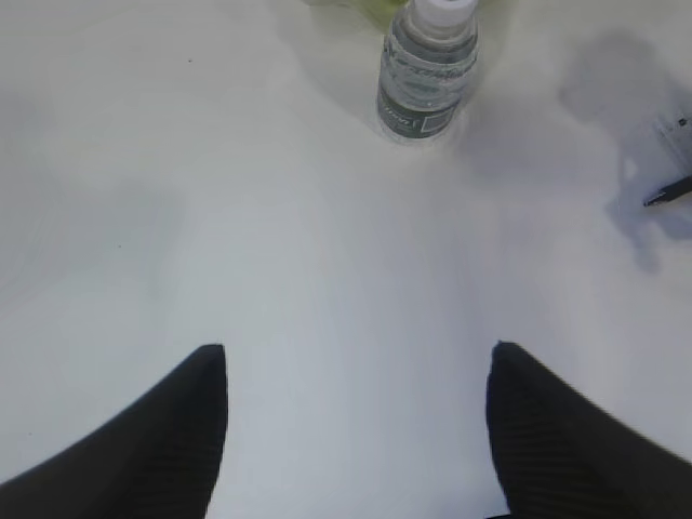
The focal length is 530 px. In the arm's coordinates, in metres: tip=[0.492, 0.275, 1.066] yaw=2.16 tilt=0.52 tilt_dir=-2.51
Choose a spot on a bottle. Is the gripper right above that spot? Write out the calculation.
Bottle: at (430, 42)
Going straight down, the gripper lands at: (359, 340)
Gap right in the image ≈ 0.038 m
Gap up in the image ≈ 0.166 m
Image right, in the arm's axes = (cos(yaw), sin(yaw)) = (cos(2.16), sin(2.16)) = (-0.556, 0.831)
Image up, in the arm's axes = (-sin(yaw), cos(yaw)) = (-0.831, -0.556)
Move = gap right × image right + gap up × image up = 0.038 × (-0.556, 0.831) + 0.166 × (-0.831, -0.556) = (-0.159, -0.061) m
Target = tip + move = (0.492, 0.275) + (-0.159, -0.061) = (0.333, 0.214) m
Distance to move = √((-0.159)² + (-0.061)²) = 0.170 m
Lined up (within 0.02 m)? 0.170 ≥ 0.02, so no
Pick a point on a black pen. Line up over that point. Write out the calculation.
Black pen: at (674, 191)
Going straight down, the gripper lands at: (359, 340)
Gap right in the image ≈ 0.243 m
Gap up in the image ≈ 0.117 m
Image right, in the arm's axes = (cos(yaw), sin(yaw)) = (cos(2.16), sin(2.16)) = (-0.556, 0.831)
Image up, in the arm's axes = (-sin(yaw), cos(yaw)) = (-0.831, -0.556)
Move = gap right × image right + gap up × image up = 0.243 × (-0.556, 0.831) + 0.117 × (-0.831, -0.556) = (-0.232, 0.137) m
Target = tip + move = (0.492, 0.275) + (-0.232, 0.137) = (0.260, 0.412) m
Distance to move = √((-0.232)² + 0.137²) = 0.269 m
Lined up to begin with (within 0.02 m)? 0.269 ≥ 0.02, so no
